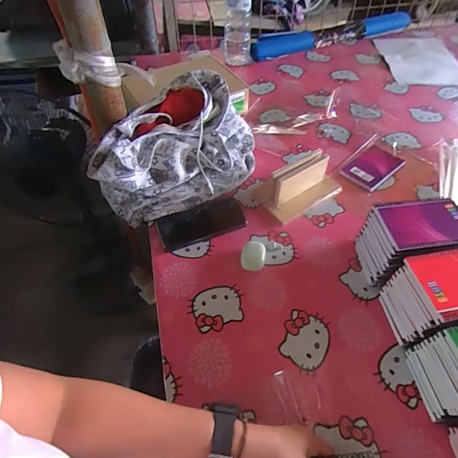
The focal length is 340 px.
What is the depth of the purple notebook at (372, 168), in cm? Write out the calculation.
Endpoints: (339, 172), (405, 161)
True size ≈ 14.8 cm
Apparent size = √((405 - 339)² + (172 - 161)²) = 67 px
Depth = focal length × true size / apparent size = 340 × 14.8 / 67 = 75.1 cm
